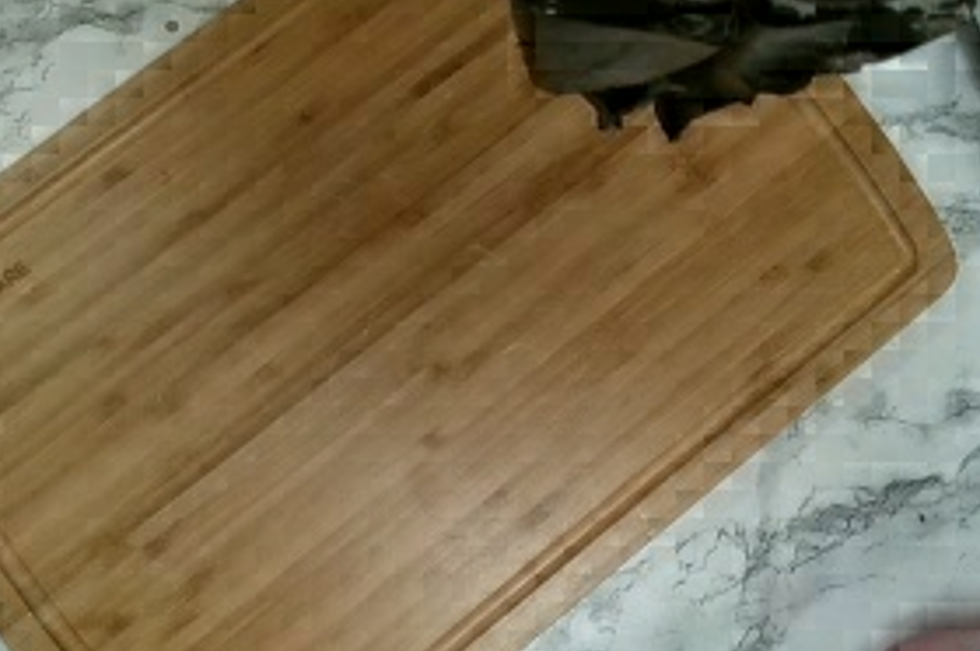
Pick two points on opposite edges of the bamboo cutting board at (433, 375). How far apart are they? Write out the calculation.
Actual size ≈ 29.2 cm
Edge pixels: (185, 44), (593, 587)
Size in the image = √((593 - 185)² + (587 - 44)²) = 679 px
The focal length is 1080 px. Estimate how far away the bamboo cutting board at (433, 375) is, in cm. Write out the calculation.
Distance = focal length × actual size / size in the image = 1080 × 29.2 / 679 = 46.4 cm
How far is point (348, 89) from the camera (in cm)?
47.4
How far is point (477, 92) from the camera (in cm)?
47.3
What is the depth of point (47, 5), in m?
0.50
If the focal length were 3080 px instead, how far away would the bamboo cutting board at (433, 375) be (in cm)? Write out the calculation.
Distance = focal length × actual size / size in the image = 3080 × 29.2 / 679 = 132.5 cm
